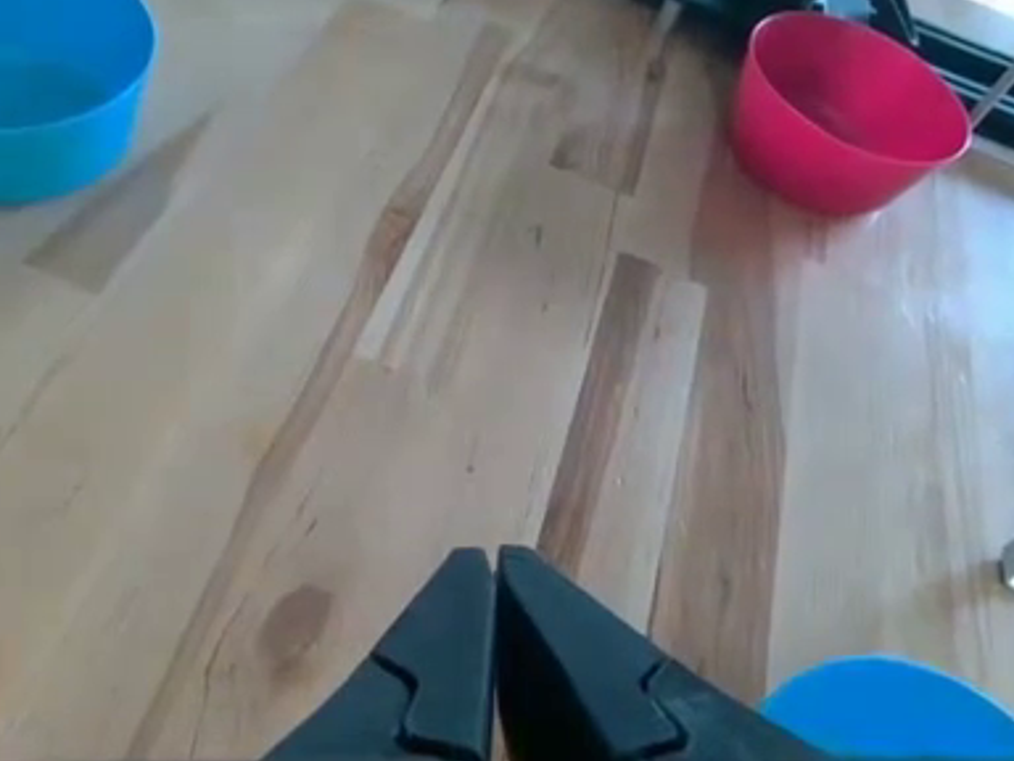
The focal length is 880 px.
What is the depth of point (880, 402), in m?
0.381
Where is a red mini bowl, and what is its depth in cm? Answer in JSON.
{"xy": [851, 154], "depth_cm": 40.4}
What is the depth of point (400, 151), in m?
0.405
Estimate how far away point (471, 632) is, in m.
0.082
